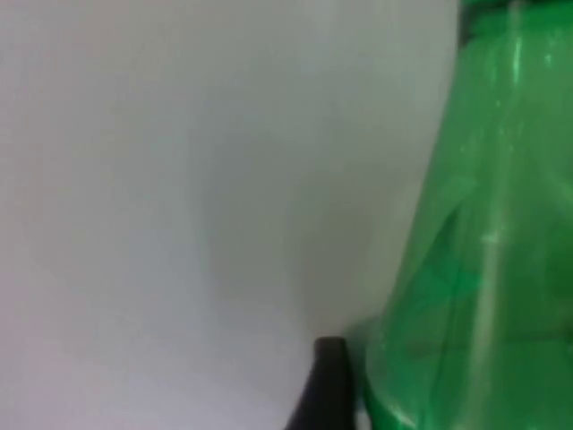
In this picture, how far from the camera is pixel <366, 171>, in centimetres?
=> Approximately 11.6 centimetres
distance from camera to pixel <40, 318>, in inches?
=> Approximately 4.7 inches
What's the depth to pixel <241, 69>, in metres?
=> Approximately 0.110 metres
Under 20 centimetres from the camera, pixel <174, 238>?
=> Yep
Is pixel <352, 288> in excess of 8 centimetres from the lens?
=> Yep
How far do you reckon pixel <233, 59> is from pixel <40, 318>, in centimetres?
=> Approximately 6.9 centimetres
